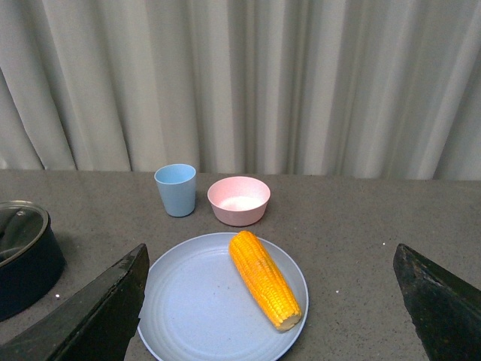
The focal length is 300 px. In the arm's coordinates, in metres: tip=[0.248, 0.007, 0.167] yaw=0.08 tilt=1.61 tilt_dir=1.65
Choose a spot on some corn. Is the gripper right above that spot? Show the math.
Corn: at (267, 286)
Where the gripper would land: below the image
Error right in the image: about 0.020 m
Error up in the image: about 0.197 m
Image right, in the arm's axes = (cos(yaw), sin(yaw)) = (cos(0.08), sin(0.08)) = (0.997, 0.080)
Image up, in the arm's axes = (-sin(yaw), cos(yaw)) = (-0.080, 0.997)
Move = error right * image right + error up * image up = 0.020 * (0.997, 0.080) + 0.197 * (-0.080, 0.997) = (0.004, 0.198) m
Goal = tip + move = (0.248, 0.007) + (0.004, 0.198) = (0.252, 0.205) m
Length of the move = sqrt(0.004^2 + 0.198^2) = 0.198 m
Lined up (within 0.02 m)? 0.198 >= 0.02, so no
